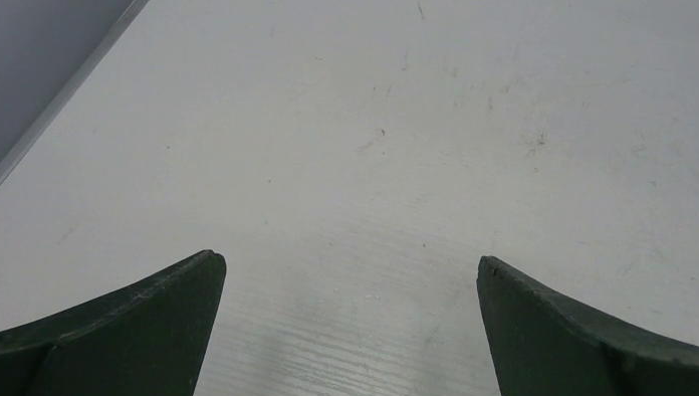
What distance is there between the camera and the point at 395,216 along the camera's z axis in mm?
237

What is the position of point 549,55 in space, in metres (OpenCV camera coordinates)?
(0.140, -0.099, 0.301)

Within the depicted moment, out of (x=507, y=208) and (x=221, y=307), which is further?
(x=507, y=208)

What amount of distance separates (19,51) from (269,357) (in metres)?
0.258

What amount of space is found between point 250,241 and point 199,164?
2.37 inches

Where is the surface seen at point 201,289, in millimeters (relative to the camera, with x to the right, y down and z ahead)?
(-44, 28, 131)

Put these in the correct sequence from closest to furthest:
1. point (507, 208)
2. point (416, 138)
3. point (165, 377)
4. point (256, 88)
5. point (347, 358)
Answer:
point (165, 377) < point (347, 358) < point (507, 208) < point (416, 138) < point (256, 88)

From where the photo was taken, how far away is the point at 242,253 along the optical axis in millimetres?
227

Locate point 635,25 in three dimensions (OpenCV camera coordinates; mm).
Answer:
(212, -128, 317)

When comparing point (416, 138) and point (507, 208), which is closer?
point (507, 208)

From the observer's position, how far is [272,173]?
0.826ft

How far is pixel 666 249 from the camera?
22.6 cm

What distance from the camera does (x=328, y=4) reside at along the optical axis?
32.7cm

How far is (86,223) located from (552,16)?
1.114ft

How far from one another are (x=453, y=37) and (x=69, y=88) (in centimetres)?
26.4

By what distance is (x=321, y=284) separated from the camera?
21.8cm

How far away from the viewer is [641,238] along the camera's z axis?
0.753 ft

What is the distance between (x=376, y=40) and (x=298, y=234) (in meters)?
0.157

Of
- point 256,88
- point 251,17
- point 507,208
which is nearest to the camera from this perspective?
point 507,208

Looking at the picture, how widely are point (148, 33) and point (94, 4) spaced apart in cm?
6.2

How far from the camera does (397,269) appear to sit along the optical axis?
0.726 ft

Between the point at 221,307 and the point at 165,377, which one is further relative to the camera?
the point at 221,307

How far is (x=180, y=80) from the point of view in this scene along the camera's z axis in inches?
11.36
